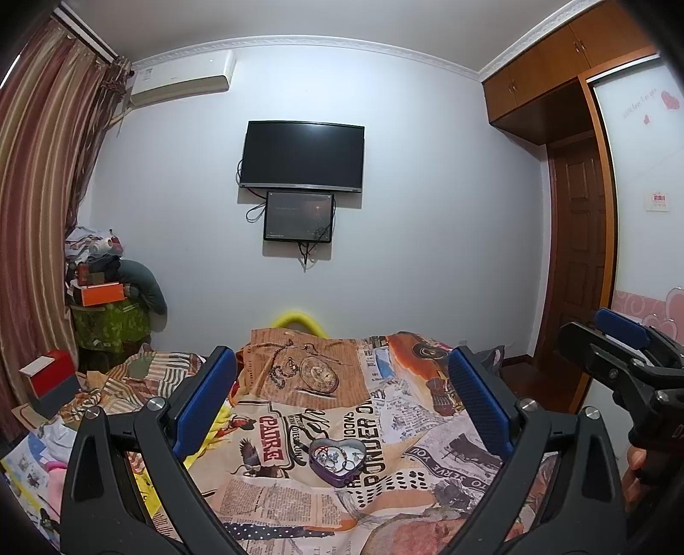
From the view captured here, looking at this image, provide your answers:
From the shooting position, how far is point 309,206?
4.865 ft

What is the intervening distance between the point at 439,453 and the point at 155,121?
2321 mm

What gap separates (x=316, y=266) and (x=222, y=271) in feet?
1.95

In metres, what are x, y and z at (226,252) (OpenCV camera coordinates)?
(-0.721, -0.140, 1.513)

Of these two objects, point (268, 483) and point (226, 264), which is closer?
point (268, 483)

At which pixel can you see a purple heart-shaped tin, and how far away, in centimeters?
(337, 459), 37.1 centimeters

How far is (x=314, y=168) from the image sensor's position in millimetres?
1459

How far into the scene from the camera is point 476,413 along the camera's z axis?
0.288ft

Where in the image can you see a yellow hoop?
[302,320]

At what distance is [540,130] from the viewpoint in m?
1.46

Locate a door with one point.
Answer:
(577, 265)

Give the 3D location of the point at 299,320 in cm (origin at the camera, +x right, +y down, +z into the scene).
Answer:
(-26.8, 27.9, 158.5)

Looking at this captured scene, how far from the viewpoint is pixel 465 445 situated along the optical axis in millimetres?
389

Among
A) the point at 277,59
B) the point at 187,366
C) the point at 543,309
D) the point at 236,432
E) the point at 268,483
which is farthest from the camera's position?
the point at 543,309

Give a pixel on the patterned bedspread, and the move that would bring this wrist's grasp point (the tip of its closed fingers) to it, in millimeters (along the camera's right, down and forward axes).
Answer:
[299, 427], offset (-88, 279, 339)

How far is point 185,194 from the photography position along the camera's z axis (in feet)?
4.67

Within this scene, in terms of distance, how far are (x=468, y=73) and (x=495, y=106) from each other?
400 millimetres

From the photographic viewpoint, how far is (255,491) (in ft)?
0.94

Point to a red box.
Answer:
(49, 378)

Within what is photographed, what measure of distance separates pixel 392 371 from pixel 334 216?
1.03 meters

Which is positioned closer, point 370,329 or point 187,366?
point 187,366

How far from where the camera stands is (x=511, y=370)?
1.84 m
